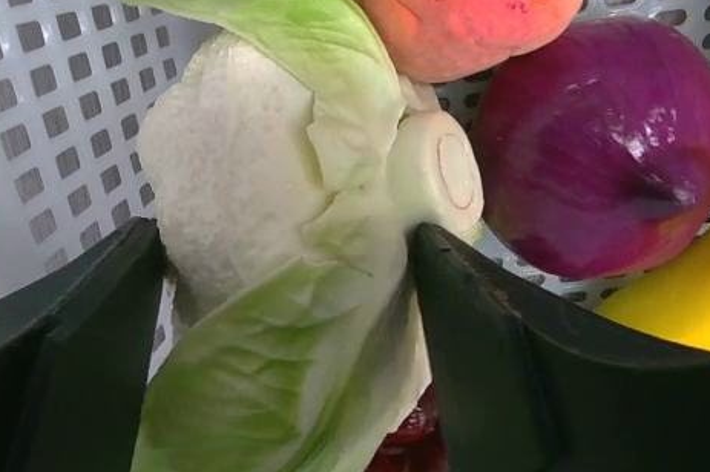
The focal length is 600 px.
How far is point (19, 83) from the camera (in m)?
0.131
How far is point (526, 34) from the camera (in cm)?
14.0
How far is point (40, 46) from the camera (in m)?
0.138
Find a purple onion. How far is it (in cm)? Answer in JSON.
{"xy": [604, 134], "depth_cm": 15.3}
